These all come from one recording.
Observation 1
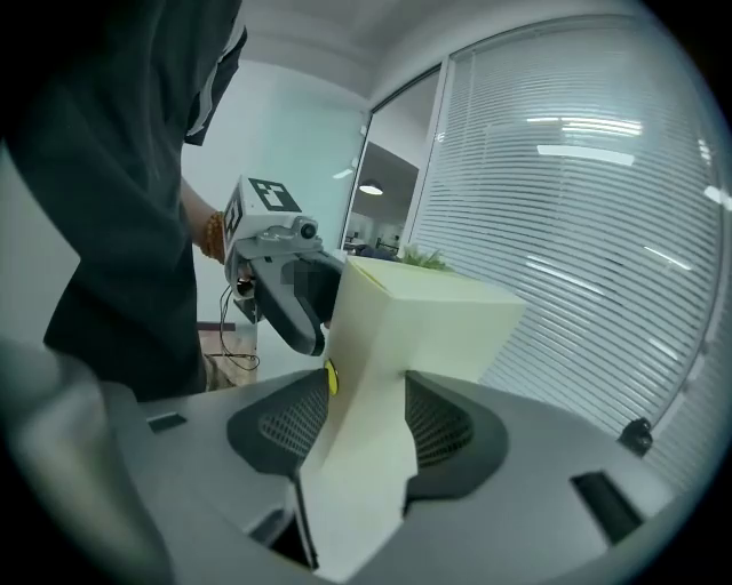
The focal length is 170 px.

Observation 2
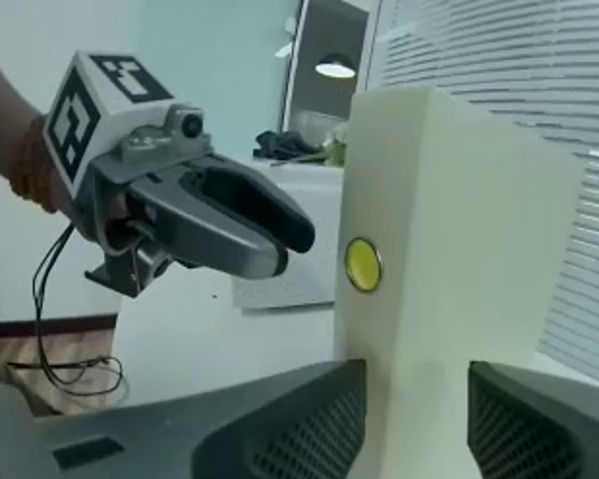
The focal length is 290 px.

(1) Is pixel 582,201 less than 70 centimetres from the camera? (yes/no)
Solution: Yes
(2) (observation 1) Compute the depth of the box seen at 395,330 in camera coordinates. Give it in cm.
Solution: 9.2 centimetres
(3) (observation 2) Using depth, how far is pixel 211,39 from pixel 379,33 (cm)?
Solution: 107.5 centimetres
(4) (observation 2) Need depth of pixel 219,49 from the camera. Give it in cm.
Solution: 149.8 centimetres
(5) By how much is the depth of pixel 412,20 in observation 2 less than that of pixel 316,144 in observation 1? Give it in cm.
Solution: 51.6 centimetres
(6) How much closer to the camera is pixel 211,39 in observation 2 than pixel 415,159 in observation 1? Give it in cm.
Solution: 39.6 centimetres
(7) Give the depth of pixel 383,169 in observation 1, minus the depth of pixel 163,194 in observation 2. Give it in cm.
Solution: 166.1 centimetres
